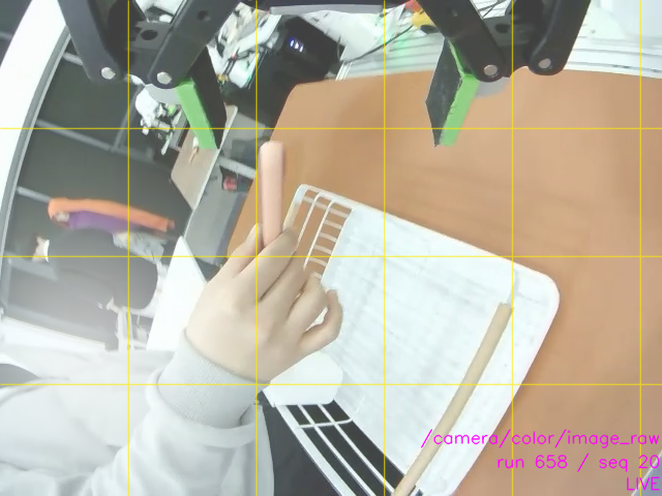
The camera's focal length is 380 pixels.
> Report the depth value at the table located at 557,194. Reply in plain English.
The distance from the camera to the table located at 557,194 is 15.7 inches.
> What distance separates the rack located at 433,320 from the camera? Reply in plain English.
In camera coordinates, the rack located at 433,320 has a depth of 19.9 inches.
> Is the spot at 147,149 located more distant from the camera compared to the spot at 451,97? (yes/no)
yes
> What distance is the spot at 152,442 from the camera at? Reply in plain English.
The camera sees the spot at 152,442 at a depth of 11.1 inches.
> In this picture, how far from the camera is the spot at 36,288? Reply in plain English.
The camera sees the spot at 36,288 at a depth of 153.5 inches.
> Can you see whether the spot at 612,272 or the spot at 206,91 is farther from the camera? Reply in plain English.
Between the spot at 612,272 and the spot at 206,91, the object deeper in the scene is the spot at 612,272.
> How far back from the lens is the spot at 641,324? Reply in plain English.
Seen from the camera, the spot at 641,324 lies at a depth of 11.1 inches.
